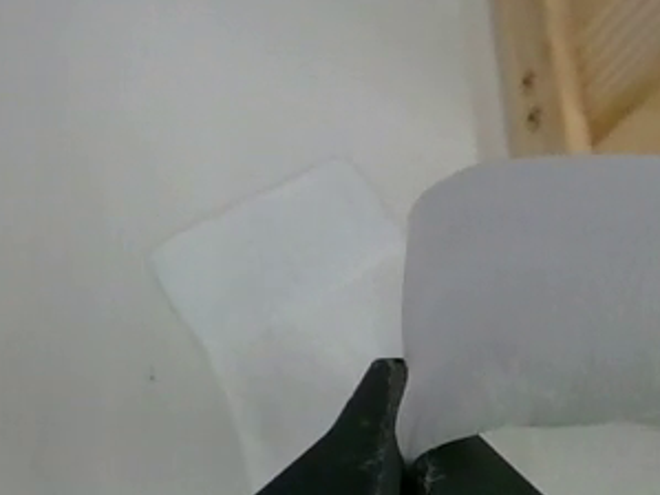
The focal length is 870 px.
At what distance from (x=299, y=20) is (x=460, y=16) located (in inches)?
3.72

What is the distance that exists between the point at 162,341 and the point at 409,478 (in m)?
0.279

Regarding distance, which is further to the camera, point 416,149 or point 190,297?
point 416,149

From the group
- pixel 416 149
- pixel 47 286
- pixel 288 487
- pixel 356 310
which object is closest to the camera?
pixel 288 487

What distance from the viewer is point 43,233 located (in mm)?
370

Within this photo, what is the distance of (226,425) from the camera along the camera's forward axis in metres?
0.357

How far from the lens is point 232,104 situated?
419 millimetres

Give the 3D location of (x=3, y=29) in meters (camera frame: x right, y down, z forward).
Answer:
(-0.147, -0.098, 0.403)

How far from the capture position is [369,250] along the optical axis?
0.406 metres

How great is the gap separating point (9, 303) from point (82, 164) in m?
0.070

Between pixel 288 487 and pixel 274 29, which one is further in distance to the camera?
pixel 274 29

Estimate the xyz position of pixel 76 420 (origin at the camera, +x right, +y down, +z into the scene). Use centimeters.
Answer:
(-9.8, 6.8, 34.3)

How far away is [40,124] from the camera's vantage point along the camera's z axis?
0.389 meters

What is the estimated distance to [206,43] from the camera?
429 mm

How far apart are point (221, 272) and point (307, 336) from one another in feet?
0.154

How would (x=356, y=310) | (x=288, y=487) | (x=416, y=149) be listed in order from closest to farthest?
(x=288, y=487)
(x=356, y=310)
(x=416, y=149)

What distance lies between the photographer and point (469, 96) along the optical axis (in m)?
0.459

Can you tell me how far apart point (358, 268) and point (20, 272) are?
0.145 metres

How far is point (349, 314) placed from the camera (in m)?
0.391

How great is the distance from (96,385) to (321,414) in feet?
0.304

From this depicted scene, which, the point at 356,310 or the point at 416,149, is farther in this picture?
the point at 416,149

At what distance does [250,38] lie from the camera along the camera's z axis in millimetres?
437

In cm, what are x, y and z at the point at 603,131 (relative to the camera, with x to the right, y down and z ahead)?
(13.5, -5.7, 41.7)
